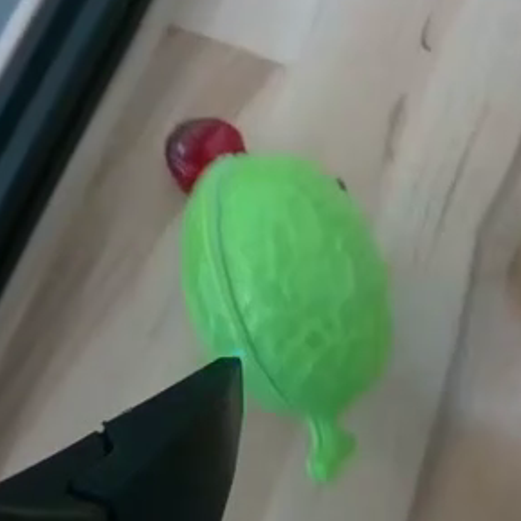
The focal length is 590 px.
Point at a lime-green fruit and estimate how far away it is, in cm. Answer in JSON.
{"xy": [285, 294], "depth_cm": 13.7}
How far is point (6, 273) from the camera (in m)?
0.185
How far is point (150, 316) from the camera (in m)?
0.183
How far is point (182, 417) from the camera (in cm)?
7.8
